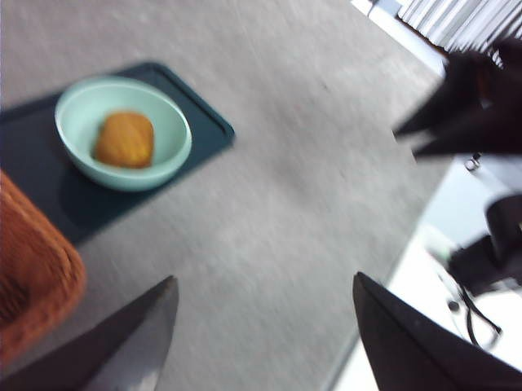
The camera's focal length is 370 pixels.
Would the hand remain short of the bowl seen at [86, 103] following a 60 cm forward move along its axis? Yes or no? No
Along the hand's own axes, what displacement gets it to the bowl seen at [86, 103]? Left: 7.3 in; up: 1.1 in; forward: 11.0 in
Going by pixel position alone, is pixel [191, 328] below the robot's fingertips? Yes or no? Yes
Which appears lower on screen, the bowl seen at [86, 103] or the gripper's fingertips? The gripper's fingertips
